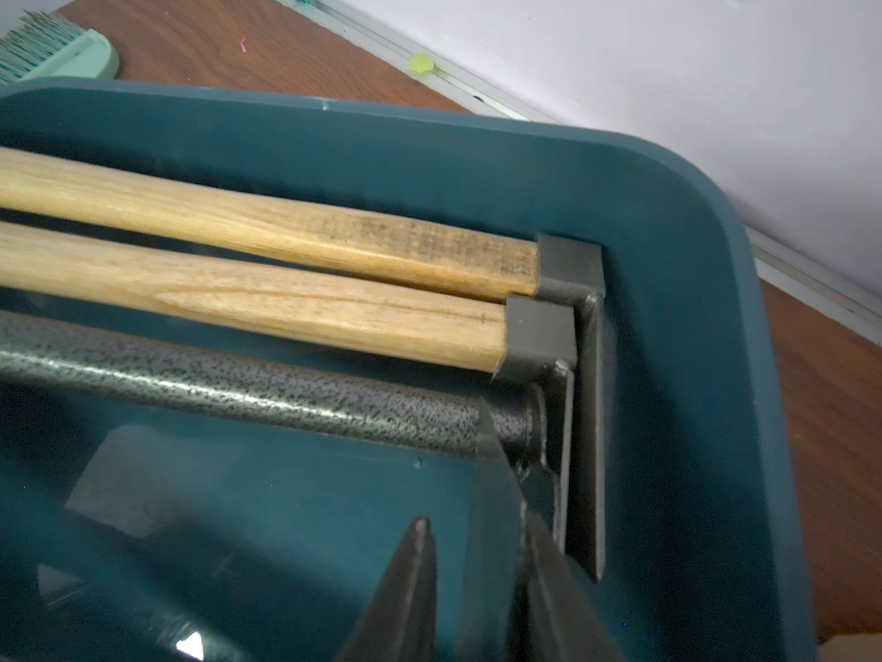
**how far left-right is the dark teal tray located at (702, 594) relative to the hand
In centimetres, please.**
right by 6.8 cm

**Vertically, in the tool's frame, how far is it from the tool tip's line to the dark teal tray? In centimetres, please.**
down by 3.4 cm

**Forward distance along the gripper's axis, fingertips to the dark teal tray? In centimetres, please.**
0.9 cm

